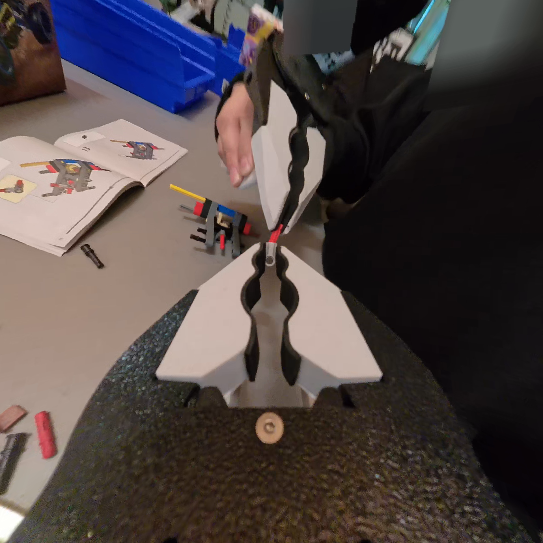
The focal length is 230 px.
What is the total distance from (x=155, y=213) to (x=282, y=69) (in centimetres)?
19.0

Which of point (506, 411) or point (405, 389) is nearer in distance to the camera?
point (405, 389)

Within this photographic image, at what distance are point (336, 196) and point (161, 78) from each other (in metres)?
0.369

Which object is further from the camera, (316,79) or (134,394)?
(316,79)

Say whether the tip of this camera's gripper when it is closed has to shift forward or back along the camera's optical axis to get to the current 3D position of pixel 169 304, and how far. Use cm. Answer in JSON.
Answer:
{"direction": "forward", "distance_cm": 4.8}

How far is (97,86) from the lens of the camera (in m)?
0.387

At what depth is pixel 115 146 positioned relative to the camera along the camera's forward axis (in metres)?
0.303

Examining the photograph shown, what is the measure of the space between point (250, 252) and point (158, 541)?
101 millimetres

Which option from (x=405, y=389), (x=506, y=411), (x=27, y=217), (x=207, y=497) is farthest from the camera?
(x=27, y=217)

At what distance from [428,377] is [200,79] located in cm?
62.2

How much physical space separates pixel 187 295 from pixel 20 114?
37.3cm

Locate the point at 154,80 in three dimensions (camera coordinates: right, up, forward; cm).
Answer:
(-20.6, 33.6, 40.2)

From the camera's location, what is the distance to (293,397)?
0.195 m

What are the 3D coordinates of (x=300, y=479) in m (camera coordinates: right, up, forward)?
(0.005, -0.039, 0.043)

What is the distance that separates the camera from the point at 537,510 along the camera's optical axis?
6.20 inches

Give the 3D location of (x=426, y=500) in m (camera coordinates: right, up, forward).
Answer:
(0.028, -0.041, 0.041)

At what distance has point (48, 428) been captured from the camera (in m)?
0.125

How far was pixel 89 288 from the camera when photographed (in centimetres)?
18.3

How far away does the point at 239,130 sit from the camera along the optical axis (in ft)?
0.593

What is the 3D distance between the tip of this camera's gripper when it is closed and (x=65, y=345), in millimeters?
153

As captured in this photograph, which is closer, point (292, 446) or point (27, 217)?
point (292, 446)

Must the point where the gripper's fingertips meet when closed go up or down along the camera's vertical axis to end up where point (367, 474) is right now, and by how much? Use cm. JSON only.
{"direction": "down", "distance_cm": 5.3}

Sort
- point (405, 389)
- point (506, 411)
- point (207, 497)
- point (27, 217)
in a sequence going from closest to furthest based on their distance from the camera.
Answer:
point (207, 497) < point (405, 389) < point (506, 411) < point (27, 217)

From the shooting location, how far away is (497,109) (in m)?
0.190

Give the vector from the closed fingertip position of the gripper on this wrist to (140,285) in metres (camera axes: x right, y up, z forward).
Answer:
(-0.116, -0.027, 0.049)

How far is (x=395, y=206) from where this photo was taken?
247 millimetres

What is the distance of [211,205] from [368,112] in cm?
28.1
